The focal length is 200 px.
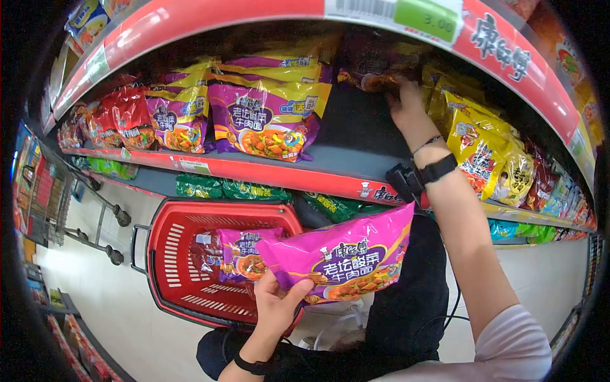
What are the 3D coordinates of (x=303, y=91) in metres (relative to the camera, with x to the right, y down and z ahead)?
(-0.011, -0.135, 0.242)

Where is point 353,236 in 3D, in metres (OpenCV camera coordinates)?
(0.045, 0.049, 0.205)

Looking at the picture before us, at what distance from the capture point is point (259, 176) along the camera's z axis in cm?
35.1

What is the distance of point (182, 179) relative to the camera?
513 mm

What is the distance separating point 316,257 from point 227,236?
353 millimetres

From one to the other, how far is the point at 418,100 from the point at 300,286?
314mm

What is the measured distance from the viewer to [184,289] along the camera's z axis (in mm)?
469

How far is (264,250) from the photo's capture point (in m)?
0.21

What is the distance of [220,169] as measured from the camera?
13.76 inches

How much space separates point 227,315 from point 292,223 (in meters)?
0.30

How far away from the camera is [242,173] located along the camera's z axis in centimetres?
34.7

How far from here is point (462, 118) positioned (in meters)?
0.23

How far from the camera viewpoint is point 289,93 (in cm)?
24.3

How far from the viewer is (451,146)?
267 mm

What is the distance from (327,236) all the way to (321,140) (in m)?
0.23

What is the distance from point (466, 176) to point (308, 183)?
0.29 metres

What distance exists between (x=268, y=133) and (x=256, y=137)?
0.02 m

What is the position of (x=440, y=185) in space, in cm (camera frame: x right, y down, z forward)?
(18.3, -0.9, 23.6)
